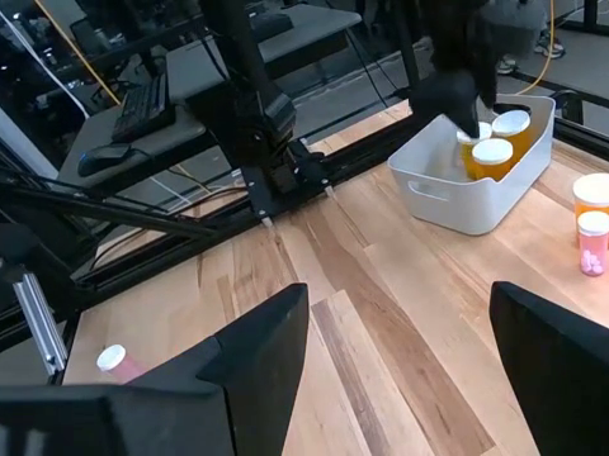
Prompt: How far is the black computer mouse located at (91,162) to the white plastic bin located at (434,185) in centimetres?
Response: 77.8 centimetres

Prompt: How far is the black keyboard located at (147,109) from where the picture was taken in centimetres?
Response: 102.3 centimetres

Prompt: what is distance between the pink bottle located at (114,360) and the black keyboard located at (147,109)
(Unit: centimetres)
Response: 80.1 centimetres

